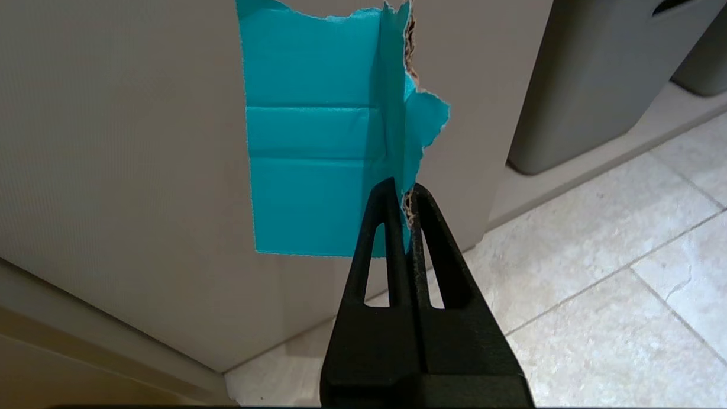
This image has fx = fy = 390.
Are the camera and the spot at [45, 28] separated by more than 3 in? Yep.
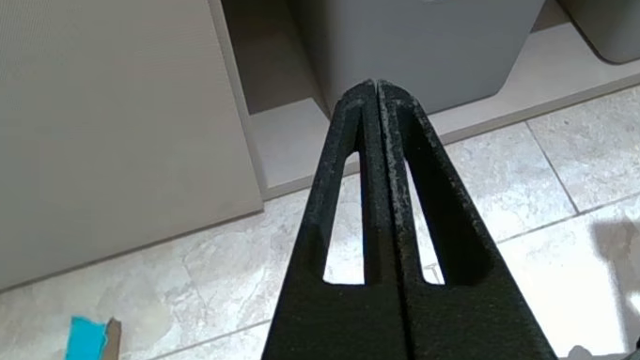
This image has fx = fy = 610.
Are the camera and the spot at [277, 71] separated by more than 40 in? Nope.
